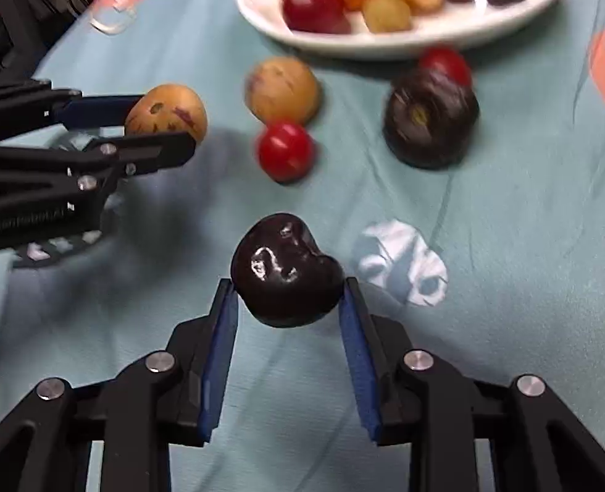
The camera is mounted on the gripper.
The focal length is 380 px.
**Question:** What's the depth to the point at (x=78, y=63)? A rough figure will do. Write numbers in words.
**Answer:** thirty-two centimetres

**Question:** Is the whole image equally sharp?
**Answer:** No, it's slightly soft and blurry in places.

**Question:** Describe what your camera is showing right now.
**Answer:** Two grippers each hold a small fruit or vegetable above a blue-green cloth, with more produce lying on the cloth and on a plate behind.

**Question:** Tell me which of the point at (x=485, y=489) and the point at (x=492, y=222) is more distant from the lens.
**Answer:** the point at (x=492, y=222)

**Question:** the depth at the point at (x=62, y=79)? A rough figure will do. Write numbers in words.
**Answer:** thirty-three centimetres

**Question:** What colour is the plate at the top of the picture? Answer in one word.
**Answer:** White

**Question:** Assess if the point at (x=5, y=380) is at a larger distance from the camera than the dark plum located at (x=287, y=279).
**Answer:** yes

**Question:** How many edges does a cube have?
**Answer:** A cube has twelve edges.

